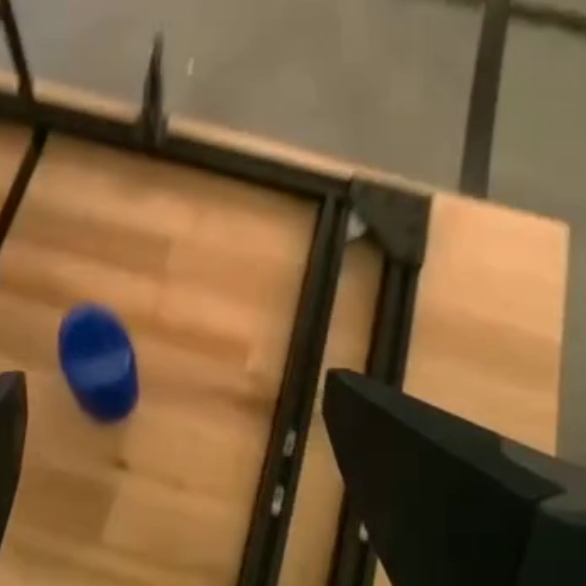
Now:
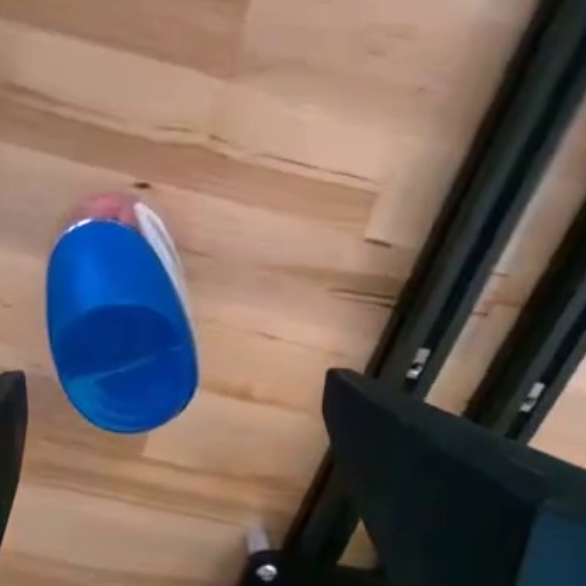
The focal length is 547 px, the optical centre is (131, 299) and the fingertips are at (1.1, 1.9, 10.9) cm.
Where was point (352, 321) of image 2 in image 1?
[247, 427]
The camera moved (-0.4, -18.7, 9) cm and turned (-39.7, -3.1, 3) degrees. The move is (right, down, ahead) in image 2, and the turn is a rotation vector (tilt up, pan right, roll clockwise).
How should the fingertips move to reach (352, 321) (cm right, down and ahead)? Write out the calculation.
In image 1: (247, 427)
Lens distortion: small
Without the rotation = (247, 427) rotated by (39.7, 3.1, -3) degrees = (288, 17)
Shift in y = 17 - 321 = -304 px
Pixels from centre = 17 - 299 = -282 px
Depth = (focal length * move down - pixels from centre * move ahead) / shift = (547 * (-18.7) - (-282) * 9) / (-304) = (-10228.9 - (-2538)) / (-304) = -7690.9 / (-304) = 25.3 cm
Right of the camera = (x - centre x) * depth / focal length = (352 - 131) * 25.3 / 547 = 10.2 cm
Down from the camera = (y - centre y) * depth / focal length = (321 - 299) * 25.3 / 547 = 1.0 cm
From the fingertips = (right, down, depth) - fingertips = (10.2, 1.0, 25.3) - (1.1, 1.9, 10.9) = (9.1, -0.9, 14.4) cm
Would closing now pinch that exact spot? no
